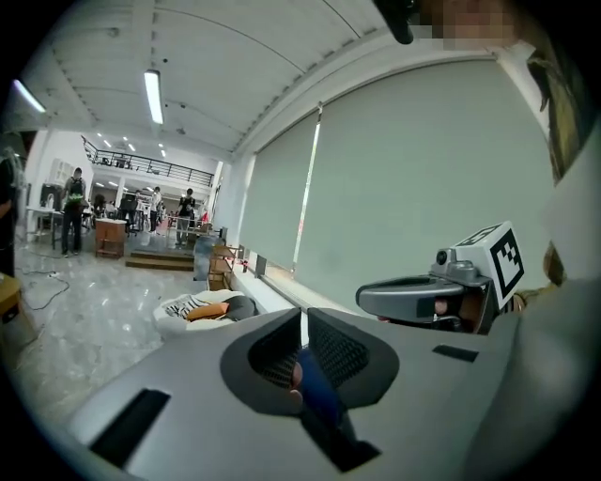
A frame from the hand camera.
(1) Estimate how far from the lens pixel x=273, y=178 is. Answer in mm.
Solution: ~1773 millimetres
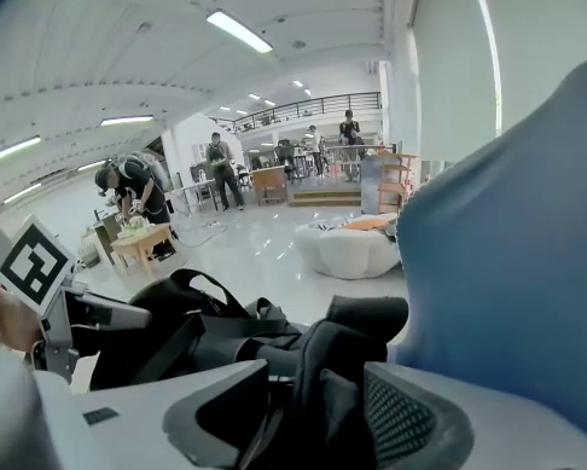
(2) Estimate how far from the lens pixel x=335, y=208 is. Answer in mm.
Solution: ~2934 millimetres
